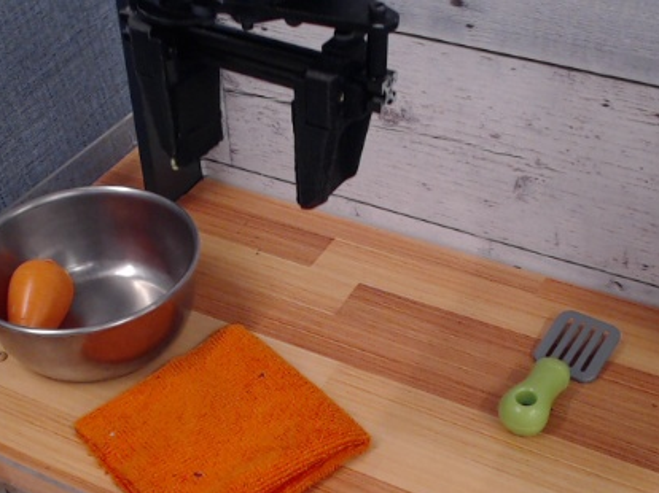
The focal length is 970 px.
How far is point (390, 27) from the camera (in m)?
0.285
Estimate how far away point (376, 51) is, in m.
0.292
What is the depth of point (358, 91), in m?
0.300
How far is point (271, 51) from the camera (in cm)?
31.1
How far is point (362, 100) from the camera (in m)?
0.302
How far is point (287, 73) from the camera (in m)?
0.310
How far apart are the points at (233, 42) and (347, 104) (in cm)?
4.5
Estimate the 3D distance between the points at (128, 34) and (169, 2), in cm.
2.1
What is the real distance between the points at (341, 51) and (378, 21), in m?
0.016
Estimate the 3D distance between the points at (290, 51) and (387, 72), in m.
0.034
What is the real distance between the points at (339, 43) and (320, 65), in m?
0.010
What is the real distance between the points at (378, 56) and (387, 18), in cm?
1.2
